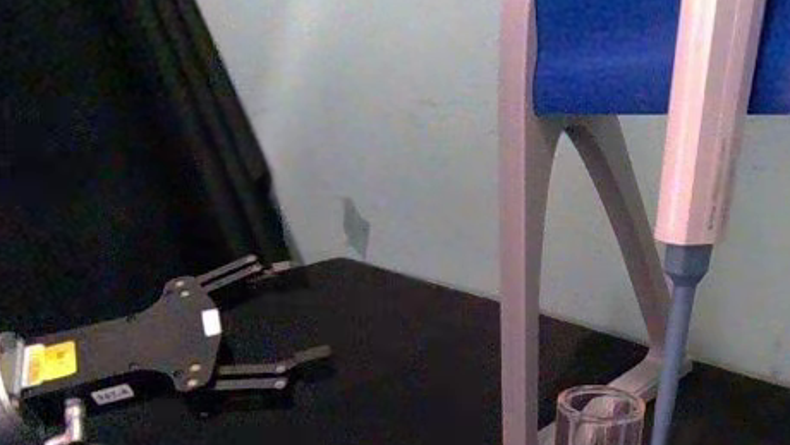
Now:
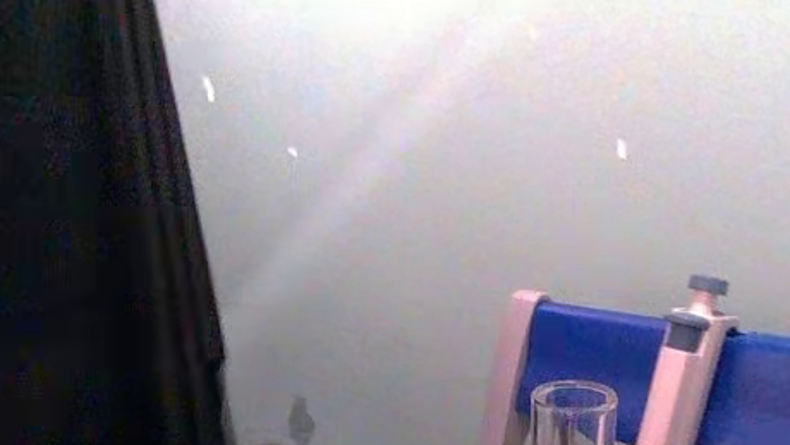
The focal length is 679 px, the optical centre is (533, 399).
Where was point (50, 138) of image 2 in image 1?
out of view
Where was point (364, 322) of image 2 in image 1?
[386, 88]
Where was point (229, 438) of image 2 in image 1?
[296, 258]
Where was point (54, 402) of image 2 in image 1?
[117, 245]
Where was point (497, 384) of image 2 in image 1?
[506, 82]
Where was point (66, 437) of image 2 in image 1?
[139, 279]
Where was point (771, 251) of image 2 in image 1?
out of view
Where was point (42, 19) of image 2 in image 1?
out of view
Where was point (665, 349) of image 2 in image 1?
out of view
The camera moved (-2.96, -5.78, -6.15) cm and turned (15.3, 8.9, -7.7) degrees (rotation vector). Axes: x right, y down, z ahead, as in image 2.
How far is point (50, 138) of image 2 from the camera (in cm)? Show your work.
Same point in image 1: out of view, so can't triangulate
Estimated depth ≈ 80.5 cm
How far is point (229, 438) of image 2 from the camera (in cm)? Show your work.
Same point in image 1: (296, 258)
Lens distortion: small
Corrected for the turn = (296, 258) rotated by (-15.3, -8.9, 7.7) degrees = (188, 399)
Parallax in x = 188 − 229 = -41 px
Pixels from centre = 188 − 533 = -345 px
Depth = (focal length × move right − pixels from centre × move ahead) / parallax = (679 × (-2.96) − (-345) × (-6.15)) / (-41) = (-2009.84 − 2121.75) / (-41) = -4131.59 / (-41) = 100.8 cm
